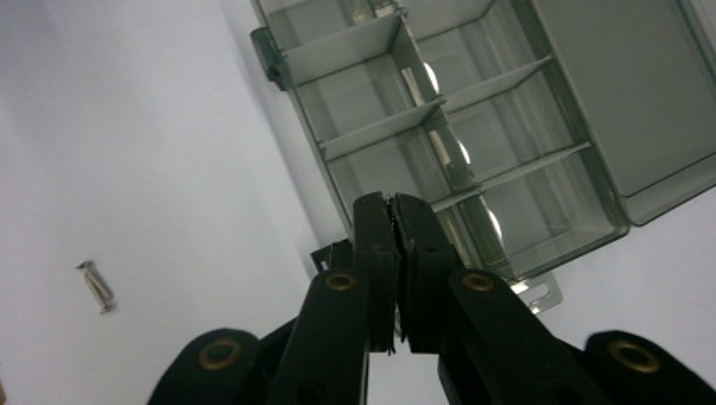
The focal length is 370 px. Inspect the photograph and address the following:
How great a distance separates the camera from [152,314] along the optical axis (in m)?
0.20

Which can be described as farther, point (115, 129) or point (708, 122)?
point (708, 122)

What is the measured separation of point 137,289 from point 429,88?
19.1 cm

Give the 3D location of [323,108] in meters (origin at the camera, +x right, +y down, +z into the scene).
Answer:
(-0.020, -0.056, 0.216)

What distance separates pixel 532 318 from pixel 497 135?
0.18 metres

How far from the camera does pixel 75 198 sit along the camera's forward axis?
20.3 centimetres

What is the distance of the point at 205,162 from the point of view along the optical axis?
21.0 centimetres

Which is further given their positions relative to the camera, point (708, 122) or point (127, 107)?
point (708, 122)

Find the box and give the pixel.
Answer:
[471, 134]

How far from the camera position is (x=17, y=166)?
20.2cm

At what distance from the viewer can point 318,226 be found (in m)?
0.21

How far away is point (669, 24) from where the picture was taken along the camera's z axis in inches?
9.14

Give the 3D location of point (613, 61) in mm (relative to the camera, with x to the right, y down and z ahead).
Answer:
(162, -89, 229)

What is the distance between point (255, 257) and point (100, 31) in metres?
0.16

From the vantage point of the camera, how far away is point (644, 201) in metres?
0.21

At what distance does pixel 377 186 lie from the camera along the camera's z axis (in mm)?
216

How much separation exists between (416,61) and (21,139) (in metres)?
0.22

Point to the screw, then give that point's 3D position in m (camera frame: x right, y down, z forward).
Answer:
(97, 284), at (-0.142, 0.045, 0.199)
